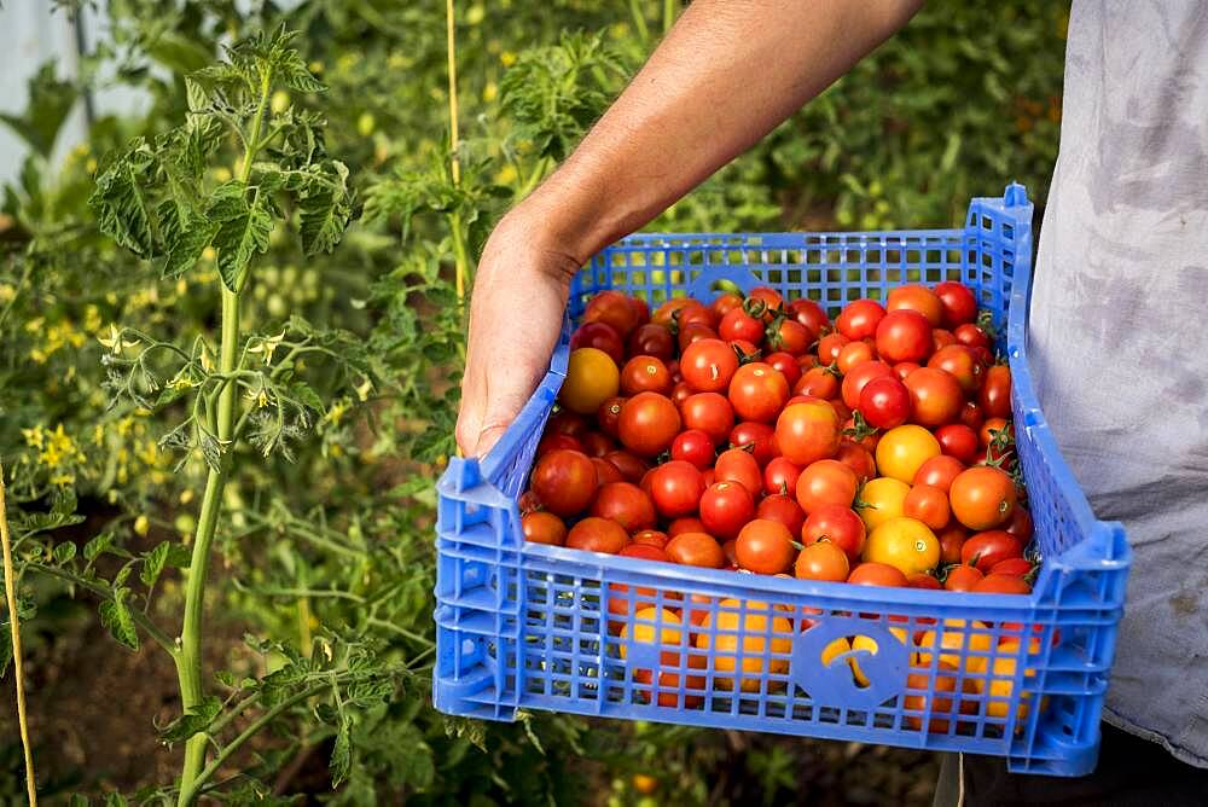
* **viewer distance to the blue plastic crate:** 90.6 centimeters
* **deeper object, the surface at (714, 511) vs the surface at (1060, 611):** The surface at (714, 511)
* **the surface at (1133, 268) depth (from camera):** 97.2 centimeters
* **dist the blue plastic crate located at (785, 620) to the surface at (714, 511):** 12.6 centimeters
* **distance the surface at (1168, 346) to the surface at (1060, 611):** 16.4 centimeters
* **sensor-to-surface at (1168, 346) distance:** 96.8 centimeters
